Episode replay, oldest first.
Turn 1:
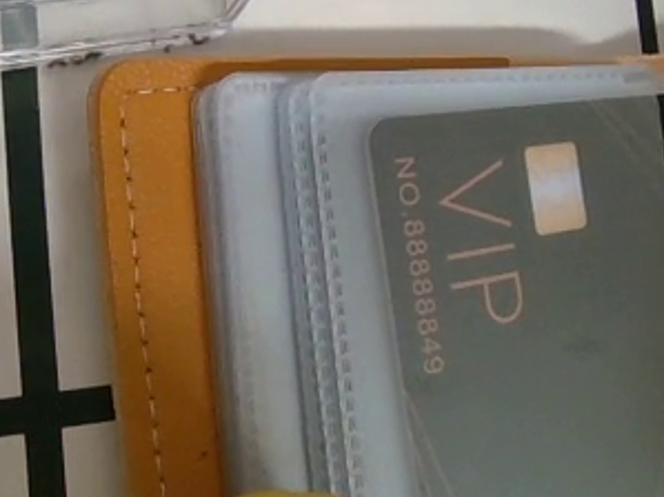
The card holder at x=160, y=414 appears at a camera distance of 9.4 centimeters.
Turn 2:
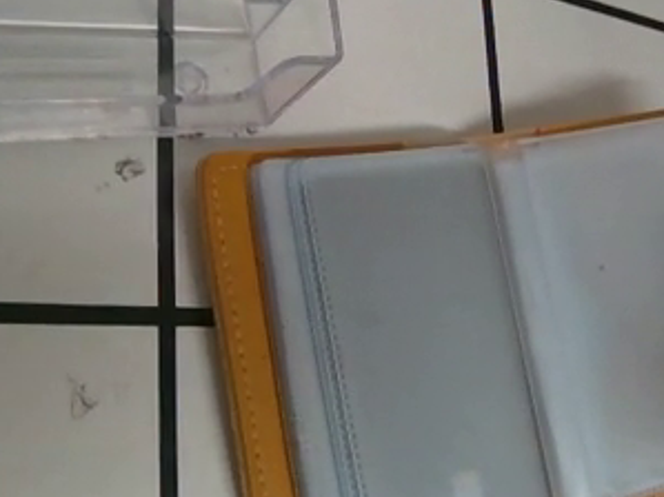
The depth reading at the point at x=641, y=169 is 22.6 centimeters.
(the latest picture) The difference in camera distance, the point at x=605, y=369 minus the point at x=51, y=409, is 6.7 centimeters.
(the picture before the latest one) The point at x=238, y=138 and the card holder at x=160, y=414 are 3.1 centimeters apart.
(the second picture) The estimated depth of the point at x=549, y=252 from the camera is 22.5 centimeters.
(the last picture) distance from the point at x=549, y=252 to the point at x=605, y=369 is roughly 3.4 centimeters
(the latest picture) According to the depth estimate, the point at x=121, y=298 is 17.3 centimeters from the camera.
